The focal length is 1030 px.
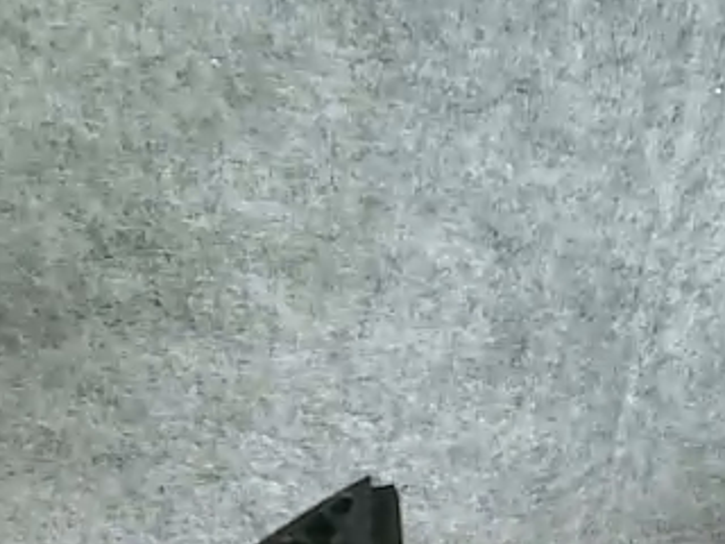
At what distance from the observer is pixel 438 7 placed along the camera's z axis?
18.2cm

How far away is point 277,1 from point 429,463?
10.0 cm

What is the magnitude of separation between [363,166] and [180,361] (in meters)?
0.062

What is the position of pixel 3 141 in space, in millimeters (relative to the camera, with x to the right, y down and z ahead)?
(-68, -24, 208)

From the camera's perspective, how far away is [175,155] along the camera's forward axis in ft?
0.668

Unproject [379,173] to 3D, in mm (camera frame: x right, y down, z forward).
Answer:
(3, -18, 197)

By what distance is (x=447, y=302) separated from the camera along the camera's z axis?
206 millimetres

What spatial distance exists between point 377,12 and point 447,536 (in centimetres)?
11.6

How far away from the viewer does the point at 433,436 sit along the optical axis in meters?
0.220

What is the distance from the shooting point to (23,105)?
0.204 m

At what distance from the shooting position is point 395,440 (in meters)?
0.221

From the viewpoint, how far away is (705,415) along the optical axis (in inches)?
8.23

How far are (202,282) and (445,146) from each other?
0.192 feet

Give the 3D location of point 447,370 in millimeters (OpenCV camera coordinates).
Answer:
(18, 20, 212)

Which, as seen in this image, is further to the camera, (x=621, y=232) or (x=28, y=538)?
(x=28, y=538)

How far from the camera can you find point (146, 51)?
195mm

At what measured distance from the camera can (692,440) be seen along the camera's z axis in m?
0.212

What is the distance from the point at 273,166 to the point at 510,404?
69mm

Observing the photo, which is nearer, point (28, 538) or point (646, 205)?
point (646, 205)
